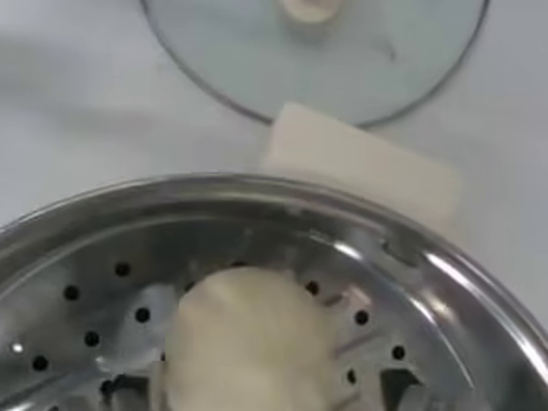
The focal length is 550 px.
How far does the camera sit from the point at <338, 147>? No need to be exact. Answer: I'd estimate 9 inches.
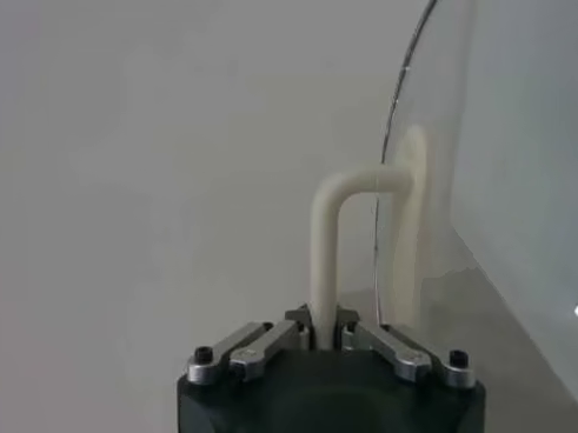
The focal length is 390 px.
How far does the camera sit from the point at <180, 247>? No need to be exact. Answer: I'd estimate 21 inches.
